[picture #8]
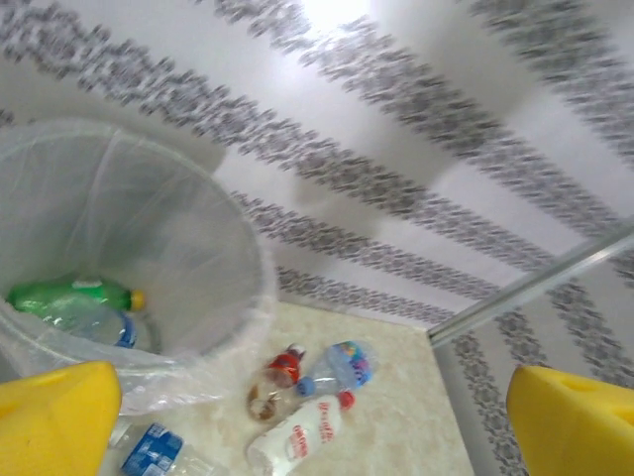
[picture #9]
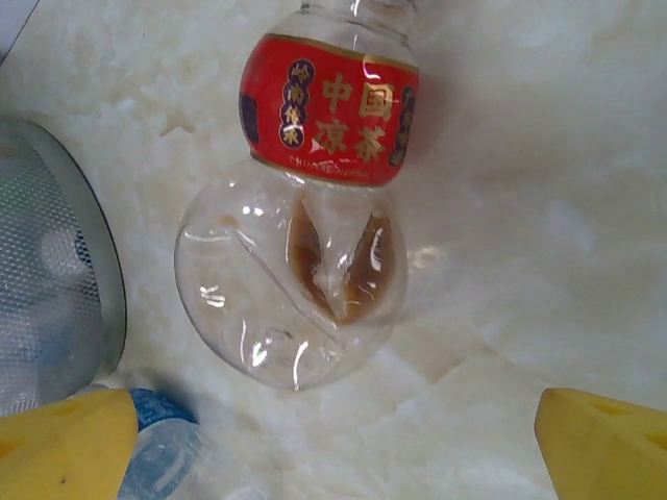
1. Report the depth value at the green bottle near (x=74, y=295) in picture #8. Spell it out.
Five hundred twenty millimetres
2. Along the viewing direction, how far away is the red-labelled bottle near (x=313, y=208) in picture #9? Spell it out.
One hundred seventy-three millimetres
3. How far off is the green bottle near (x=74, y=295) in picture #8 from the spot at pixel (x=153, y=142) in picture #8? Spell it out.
Two hundred forty-six millimetres
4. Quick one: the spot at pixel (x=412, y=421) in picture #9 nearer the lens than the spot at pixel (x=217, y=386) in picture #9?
Yes
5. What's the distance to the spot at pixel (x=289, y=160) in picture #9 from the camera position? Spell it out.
One hundred eleven millimetres
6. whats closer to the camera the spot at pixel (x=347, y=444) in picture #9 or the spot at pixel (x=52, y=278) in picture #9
The spot at pixel (x=347, y=444) in picture #9
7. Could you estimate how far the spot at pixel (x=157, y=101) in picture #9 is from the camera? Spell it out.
Two hundred thirteen millimetres
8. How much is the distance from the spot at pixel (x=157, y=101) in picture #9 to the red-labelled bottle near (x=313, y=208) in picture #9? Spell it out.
One hundred eleven millimetres
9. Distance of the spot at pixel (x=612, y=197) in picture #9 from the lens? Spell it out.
One hundred eighteen millimetres
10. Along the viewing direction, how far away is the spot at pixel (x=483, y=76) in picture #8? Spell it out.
Four hundred fifty-two millimetres
